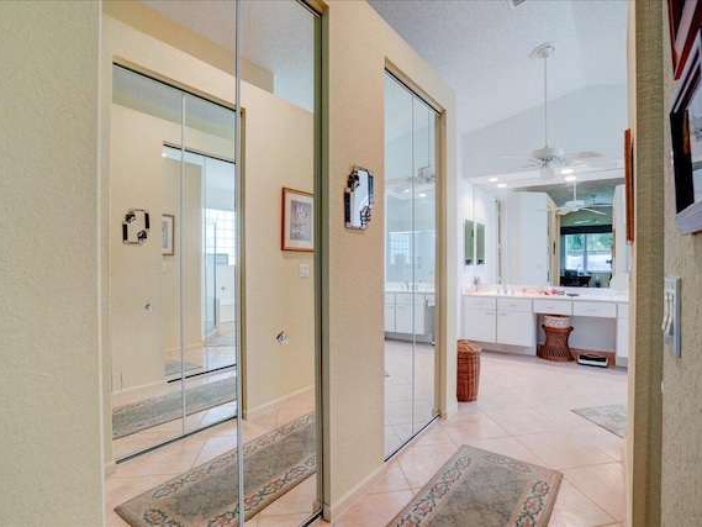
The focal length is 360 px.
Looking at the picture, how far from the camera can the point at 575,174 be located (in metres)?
4.58

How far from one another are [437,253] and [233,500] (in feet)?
7.07

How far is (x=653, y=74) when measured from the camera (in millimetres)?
1004

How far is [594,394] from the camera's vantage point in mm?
3483

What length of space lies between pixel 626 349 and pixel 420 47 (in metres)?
4.00

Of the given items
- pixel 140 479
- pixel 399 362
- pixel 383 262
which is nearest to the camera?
pixel 140 479

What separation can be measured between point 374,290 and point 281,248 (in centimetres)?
59

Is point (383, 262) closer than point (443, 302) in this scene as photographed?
Yes

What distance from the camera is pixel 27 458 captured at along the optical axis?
829 millimetres

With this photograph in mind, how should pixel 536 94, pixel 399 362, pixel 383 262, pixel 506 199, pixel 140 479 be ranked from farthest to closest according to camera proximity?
pixel 506 199 → pixel 536 94 → pixel 399 362 → pixel 383 262 → pixel 140 479

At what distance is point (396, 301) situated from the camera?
10.0 ft

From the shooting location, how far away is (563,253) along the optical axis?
4.68m

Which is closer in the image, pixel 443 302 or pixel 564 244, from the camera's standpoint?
pixel 443 302

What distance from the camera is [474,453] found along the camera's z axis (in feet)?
8.01

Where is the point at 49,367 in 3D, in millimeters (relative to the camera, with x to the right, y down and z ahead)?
(-691, 239, 865)

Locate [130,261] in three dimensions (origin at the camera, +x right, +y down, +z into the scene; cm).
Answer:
(-86, -1, 145)

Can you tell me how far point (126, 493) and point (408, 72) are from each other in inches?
106

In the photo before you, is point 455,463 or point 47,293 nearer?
point 47,293

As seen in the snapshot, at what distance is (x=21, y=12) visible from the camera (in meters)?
0.83

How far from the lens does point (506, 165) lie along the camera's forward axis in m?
4.94

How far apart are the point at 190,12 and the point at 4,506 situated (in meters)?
1.80

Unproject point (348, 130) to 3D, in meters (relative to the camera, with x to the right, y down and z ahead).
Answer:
(-0.01, -0.72, 1.93)

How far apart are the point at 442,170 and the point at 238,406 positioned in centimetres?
230
